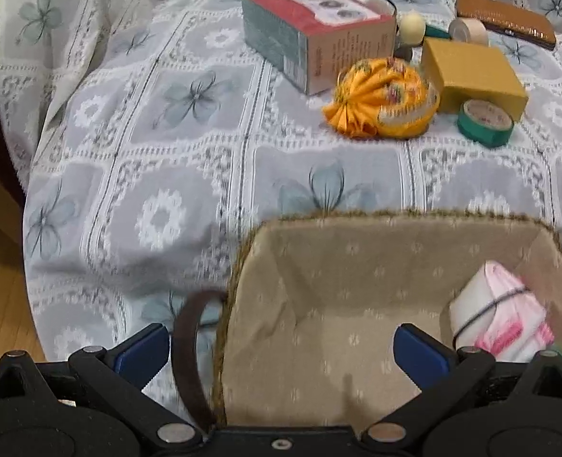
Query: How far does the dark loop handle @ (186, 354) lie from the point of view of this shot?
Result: 15.3 centimetres
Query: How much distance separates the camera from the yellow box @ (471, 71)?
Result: 26.5 centimetres
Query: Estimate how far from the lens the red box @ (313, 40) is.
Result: 25.8 centimetres
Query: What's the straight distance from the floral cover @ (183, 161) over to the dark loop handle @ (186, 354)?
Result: 16.9 centimetres
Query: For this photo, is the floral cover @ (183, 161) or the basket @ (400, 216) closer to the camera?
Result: the basket
